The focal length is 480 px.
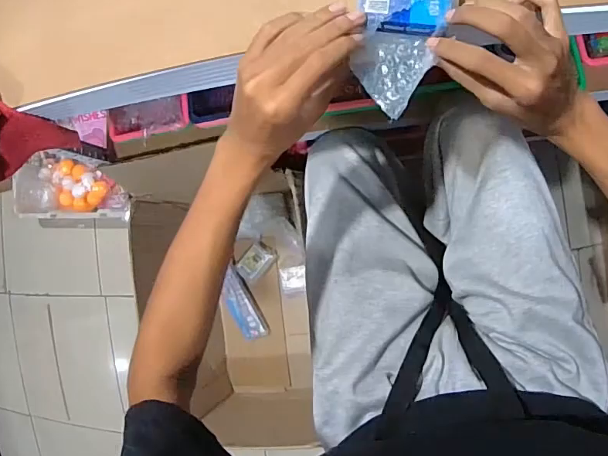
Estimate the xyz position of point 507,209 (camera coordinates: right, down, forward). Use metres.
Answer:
(0.221, -0.016, 0.489)

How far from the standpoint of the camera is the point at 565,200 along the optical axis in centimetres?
97.4

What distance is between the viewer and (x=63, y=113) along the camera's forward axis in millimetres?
425

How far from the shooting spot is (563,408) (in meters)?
0.418

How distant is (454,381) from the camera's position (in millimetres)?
474

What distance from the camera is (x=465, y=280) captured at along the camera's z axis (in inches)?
20.78

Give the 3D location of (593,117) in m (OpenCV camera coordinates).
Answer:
(0.237, -0.083, 0.330)

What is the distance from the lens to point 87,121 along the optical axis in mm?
1065

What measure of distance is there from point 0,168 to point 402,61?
40.4 cm

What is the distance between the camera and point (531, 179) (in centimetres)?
49.3

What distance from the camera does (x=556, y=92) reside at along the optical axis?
0.301 metres

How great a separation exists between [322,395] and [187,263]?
0.235 meters

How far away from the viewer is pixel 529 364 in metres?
0.455

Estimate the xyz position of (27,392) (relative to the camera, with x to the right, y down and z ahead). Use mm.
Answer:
(-863, 548, 1251)

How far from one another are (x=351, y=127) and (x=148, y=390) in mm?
444

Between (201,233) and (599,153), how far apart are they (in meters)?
0.333
